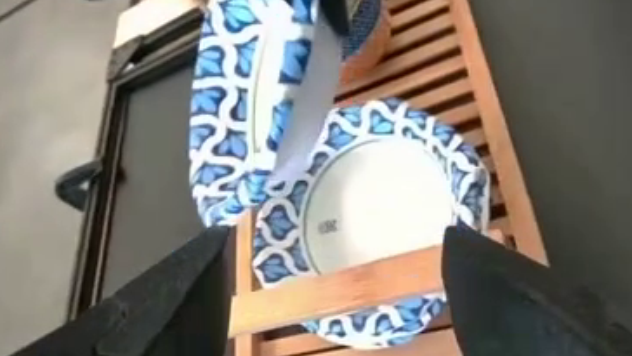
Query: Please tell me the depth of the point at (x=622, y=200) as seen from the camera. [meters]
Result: 0.389 m
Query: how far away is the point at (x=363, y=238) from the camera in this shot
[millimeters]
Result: 448 mm
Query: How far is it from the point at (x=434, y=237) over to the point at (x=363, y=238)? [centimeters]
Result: 6.3 cm
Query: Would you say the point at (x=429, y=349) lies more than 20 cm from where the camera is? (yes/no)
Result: yes
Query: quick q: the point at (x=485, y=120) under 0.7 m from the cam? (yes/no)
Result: yes
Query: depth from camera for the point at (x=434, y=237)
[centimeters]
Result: 40.6 cm
